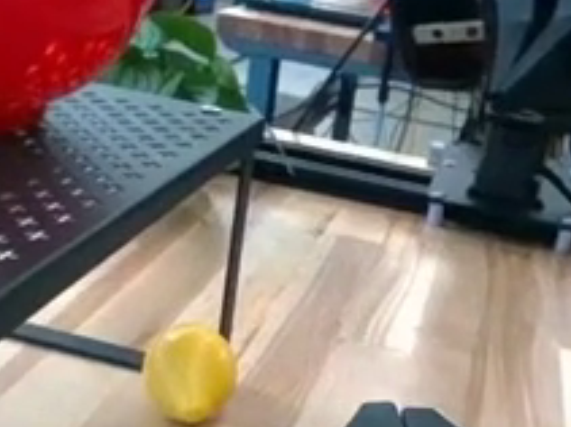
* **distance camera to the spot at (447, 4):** 46 cm
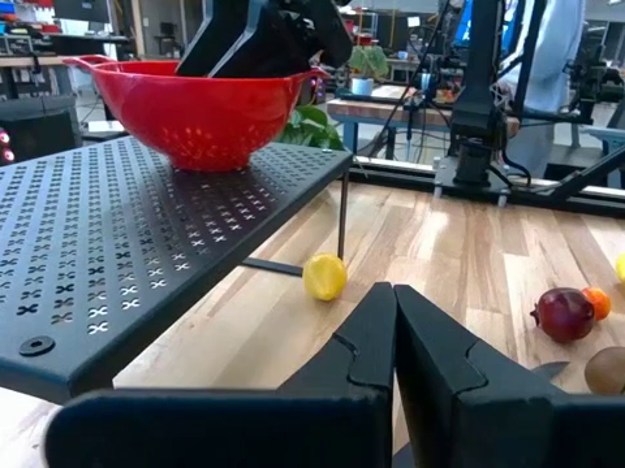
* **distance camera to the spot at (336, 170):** 36 cm
